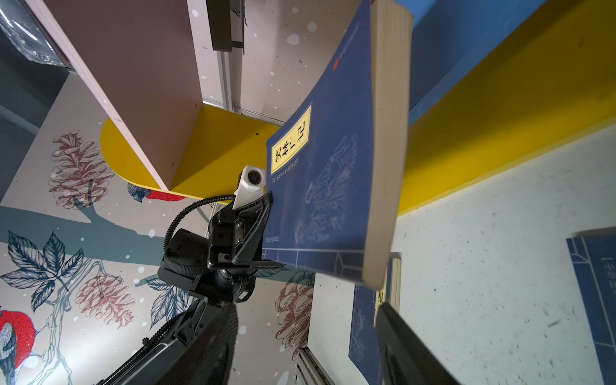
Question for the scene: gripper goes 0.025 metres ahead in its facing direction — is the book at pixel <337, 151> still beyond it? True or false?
true
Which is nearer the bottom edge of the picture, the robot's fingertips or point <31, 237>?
The robot's fingertips are nearer the bottom of the picture than point <31, 237>.
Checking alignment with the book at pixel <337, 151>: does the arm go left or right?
My answer: right.
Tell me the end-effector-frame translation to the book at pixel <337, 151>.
It's 0.017 metres to the right, 0.053 metres up and 0.049 metres forward.
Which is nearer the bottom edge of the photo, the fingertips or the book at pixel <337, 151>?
The fingertips are nearer the bottom of the photo than the book at pixel <337, 151>.
